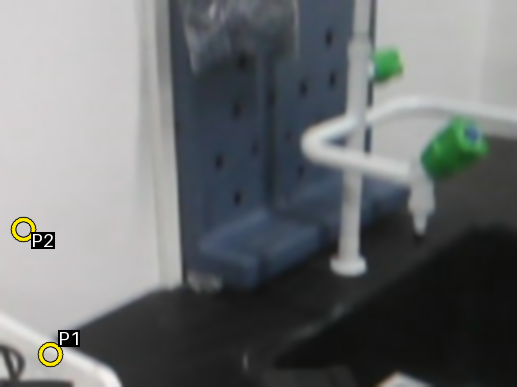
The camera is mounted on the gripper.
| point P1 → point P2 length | 212 mm. |
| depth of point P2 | 786 mm. |
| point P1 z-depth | 611 mm. |
